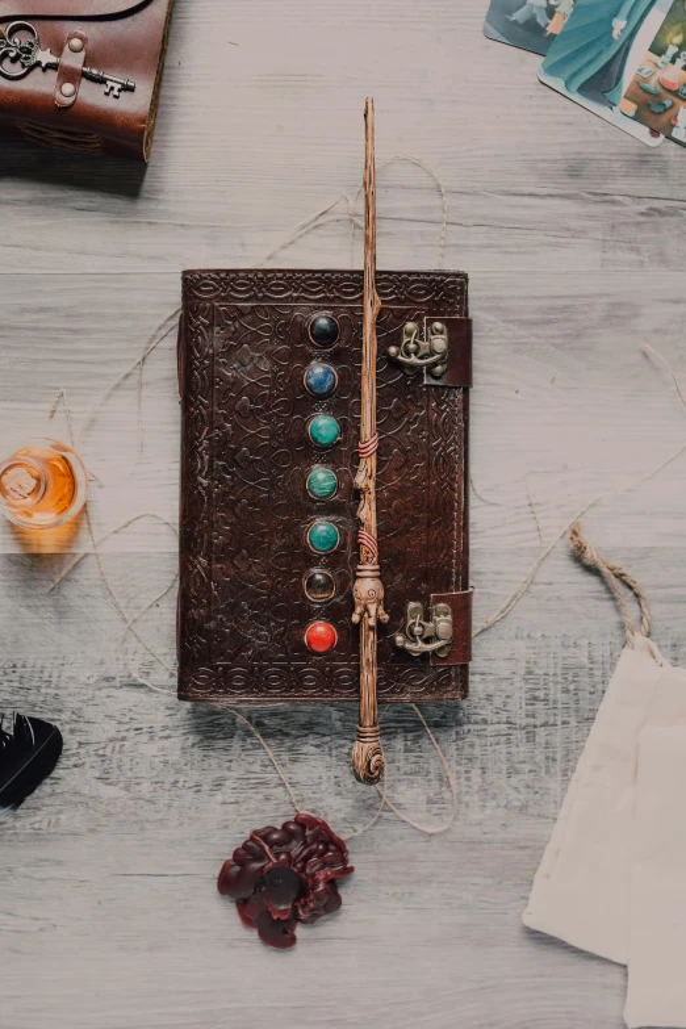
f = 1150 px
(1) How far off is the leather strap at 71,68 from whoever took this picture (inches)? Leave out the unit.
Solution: 25.1
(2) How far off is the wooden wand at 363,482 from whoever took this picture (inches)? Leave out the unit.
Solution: 24.7
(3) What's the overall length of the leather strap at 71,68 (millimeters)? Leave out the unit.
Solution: 44
